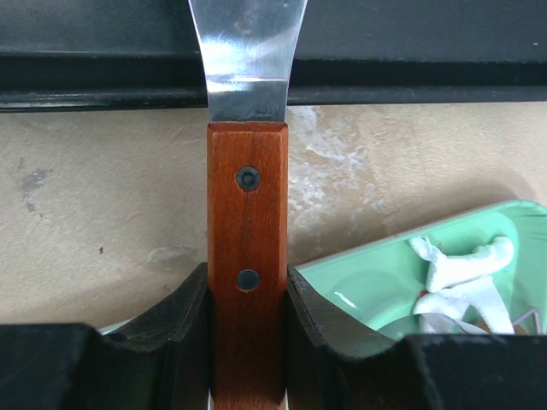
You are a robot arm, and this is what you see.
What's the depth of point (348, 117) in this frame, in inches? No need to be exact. about 6 in
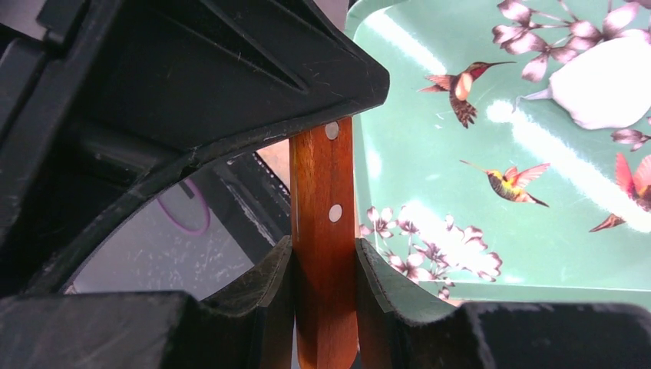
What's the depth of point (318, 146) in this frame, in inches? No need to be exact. about 4 in
